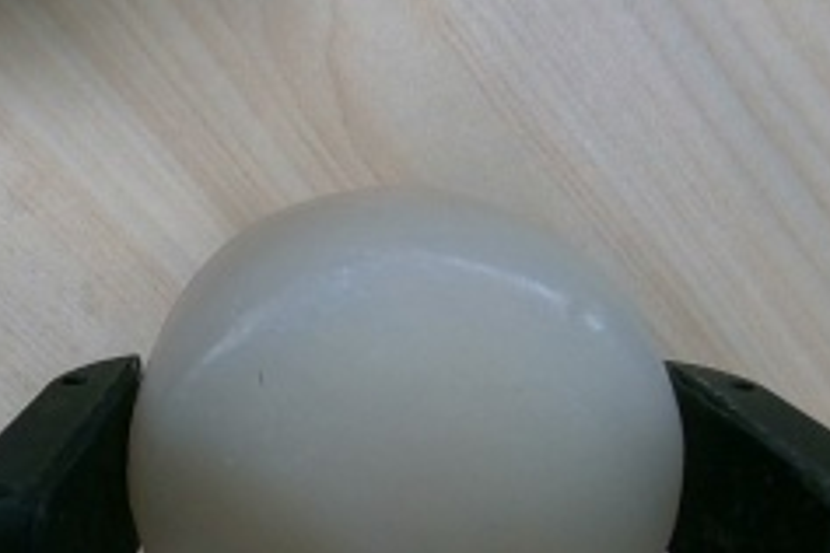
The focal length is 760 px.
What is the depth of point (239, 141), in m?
0.16
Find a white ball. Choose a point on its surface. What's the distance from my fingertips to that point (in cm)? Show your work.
Where the fingertips would meet: at (387, 418), depth ≈ 11.2 cm
White ball: at (404, 470), depth ≈ 7.6 cm
Ahead = object depth - fingertip depth = 7.6 - 11.2 = -3.6 cm
Right of the fingertips ≈ -0.1 cm
Down from the fingertips ≈ 0.3 cm
Straight-line distance = √(ahead² + right² + down²) = √((-3.6)² + (-0.1)² + 0.3²) = 3.6 cm
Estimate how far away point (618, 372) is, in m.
0.08
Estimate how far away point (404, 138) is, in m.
0.16
